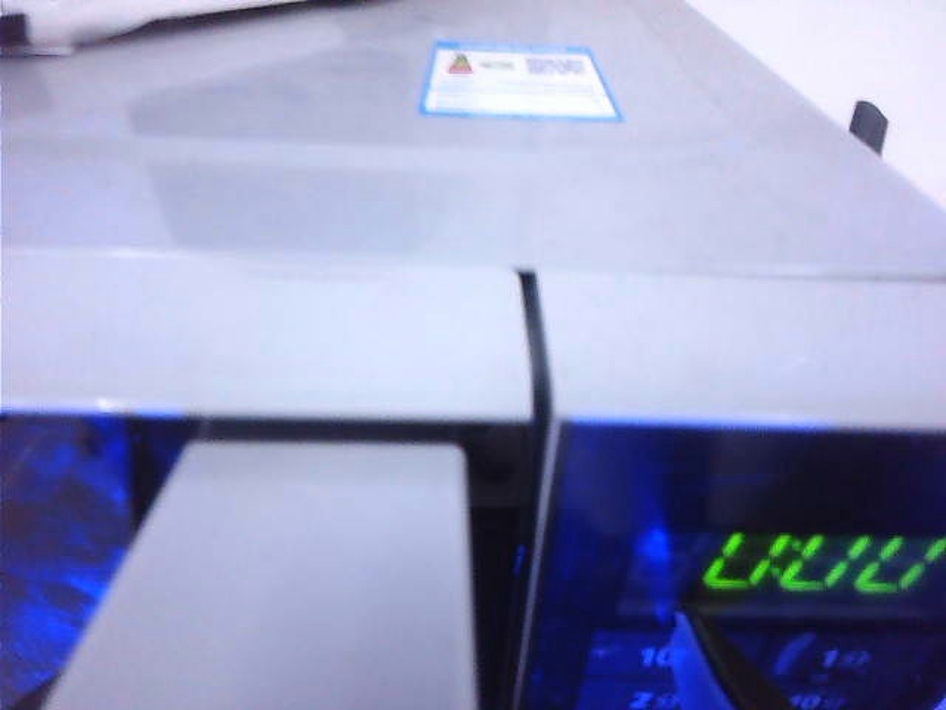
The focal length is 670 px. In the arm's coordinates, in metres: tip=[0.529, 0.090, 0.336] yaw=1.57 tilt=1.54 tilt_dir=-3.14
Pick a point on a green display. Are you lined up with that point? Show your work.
Green display: pixel (793, 562)
Spot straight below the gripper: (418, 614)
Error right in the image: about 0.052 m
Error up in the image: about 0.003 m
Image right, in the arm's axes = (cos(yaw), sin(yaw)) = (cos(1.57), sin(1.57)) = (0.001, 1.000)
Image up, in the arm's axes = (-sin(yaw), cos(yaw)) = (-1.000, 0.001)
Move = error right * image right + error up * image up = 0.052 * (0.001, 1.000) + 0.003 * (-1.000, 0.001) = (-0.003, 0.052) m
Goal = tip + move = (0.529, 0.090) + (-0.003, 0.052) = (0.526, 0.142) m
Distance to move = sqrt((-0.003)^2 + 0.052^2) = 0.052 m
Lined up (within 0.02 m)? 0.052 >= 0.02, so no
